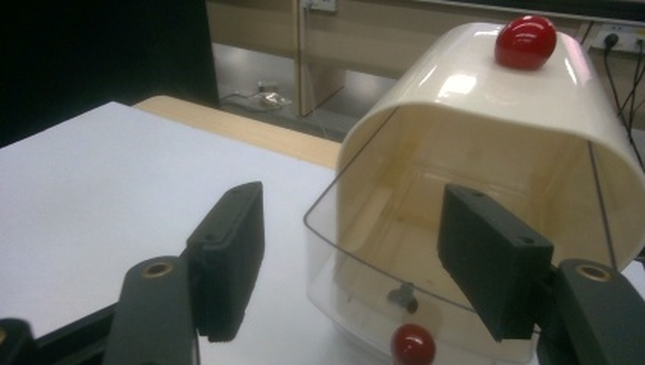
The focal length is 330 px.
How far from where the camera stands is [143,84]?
111.7 cm

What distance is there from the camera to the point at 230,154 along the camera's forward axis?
1.571 feet

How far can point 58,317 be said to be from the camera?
0.936ft

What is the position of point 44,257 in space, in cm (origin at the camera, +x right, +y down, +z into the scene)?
(-28.2, 7.7, 33.3)

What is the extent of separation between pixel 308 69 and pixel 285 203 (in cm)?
149.7

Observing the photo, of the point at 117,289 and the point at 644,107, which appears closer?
the point at 117,289

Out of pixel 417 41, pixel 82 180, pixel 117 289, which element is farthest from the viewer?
pixel 417 41

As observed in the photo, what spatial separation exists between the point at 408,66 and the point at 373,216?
1.441m

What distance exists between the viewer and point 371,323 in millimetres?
153

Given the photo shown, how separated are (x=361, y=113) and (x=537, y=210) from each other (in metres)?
1.816

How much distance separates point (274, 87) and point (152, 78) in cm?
105.6

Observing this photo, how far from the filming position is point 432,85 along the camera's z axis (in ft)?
0.488

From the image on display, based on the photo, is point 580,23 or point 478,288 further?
point 580,23

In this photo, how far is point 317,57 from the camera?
5.547 feet

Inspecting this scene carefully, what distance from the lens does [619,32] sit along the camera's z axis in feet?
3.618

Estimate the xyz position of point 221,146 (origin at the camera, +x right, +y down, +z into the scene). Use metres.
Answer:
(-0.150, -0.053, 0.492)

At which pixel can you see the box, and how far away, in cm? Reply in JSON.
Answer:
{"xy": [487, 152], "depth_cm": 27.3}

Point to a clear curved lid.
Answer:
[365, 257]

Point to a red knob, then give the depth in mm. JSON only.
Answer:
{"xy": [413, 344], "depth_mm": 123}

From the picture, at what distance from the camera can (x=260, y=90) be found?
2.103 m
